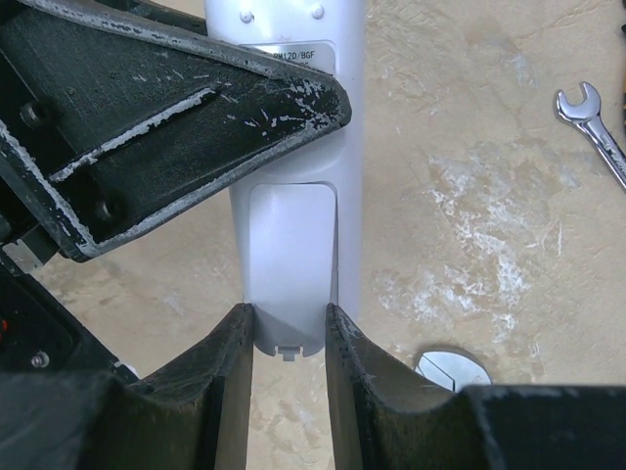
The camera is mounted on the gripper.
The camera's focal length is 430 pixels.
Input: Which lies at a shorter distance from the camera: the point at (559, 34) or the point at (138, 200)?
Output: The point at (138, 200).
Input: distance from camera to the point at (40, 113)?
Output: About 10.7 cm.
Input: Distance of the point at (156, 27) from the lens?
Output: About 10.2 cm.
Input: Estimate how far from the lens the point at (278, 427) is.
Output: About 31.2 cm.
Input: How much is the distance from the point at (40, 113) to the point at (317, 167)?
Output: About 7.8 cm.
